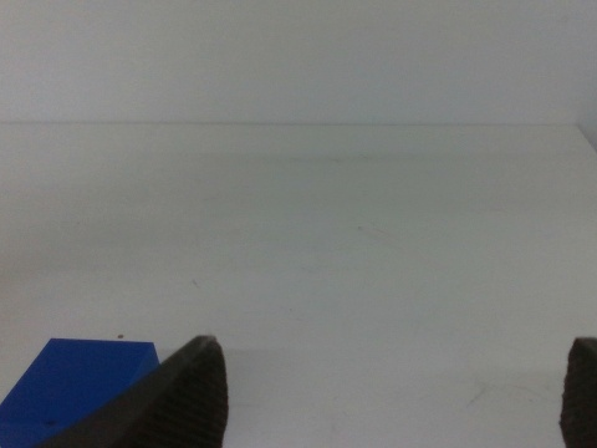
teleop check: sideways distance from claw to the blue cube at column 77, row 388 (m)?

Left 0.129 m.

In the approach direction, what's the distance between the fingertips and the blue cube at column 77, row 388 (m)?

0.099 m.

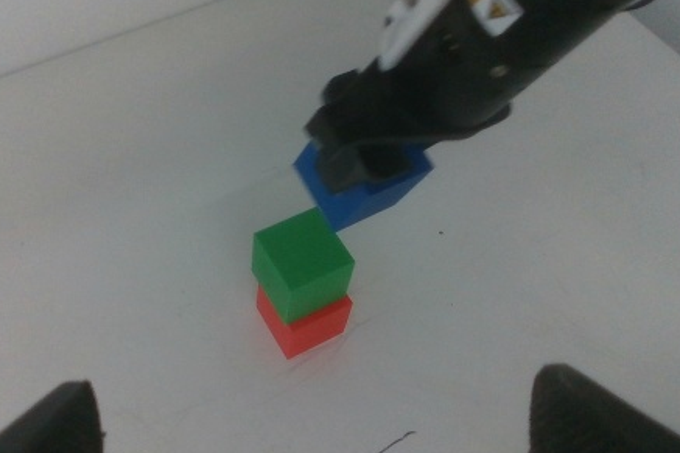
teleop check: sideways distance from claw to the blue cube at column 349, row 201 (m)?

Right 0.023 m.

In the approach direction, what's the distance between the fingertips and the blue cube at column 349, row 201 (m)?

0.254 m.

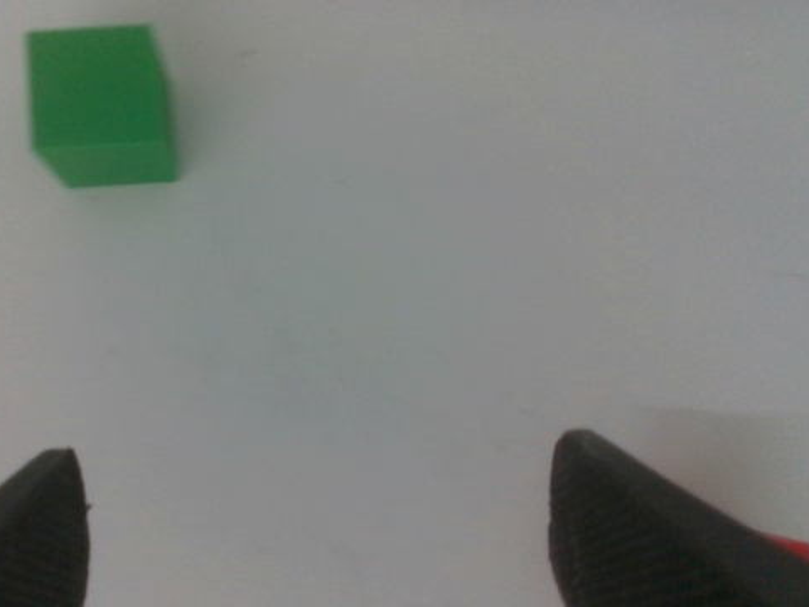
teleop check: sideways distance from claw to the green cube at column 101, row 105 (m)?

Left 0.084 m.

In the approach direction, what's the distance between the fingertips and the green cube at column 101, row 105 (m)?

0.217 m.

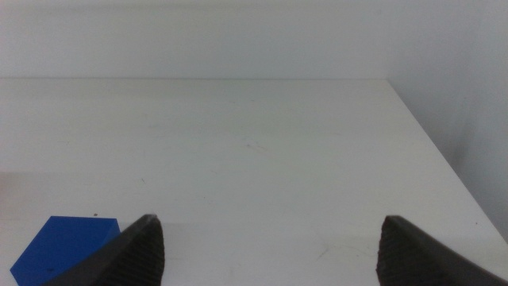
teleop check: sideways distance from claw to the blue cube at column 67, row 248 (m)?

Left 0.130 m.

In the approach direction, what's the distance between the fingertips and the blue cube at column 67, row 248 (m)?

0.099 m.

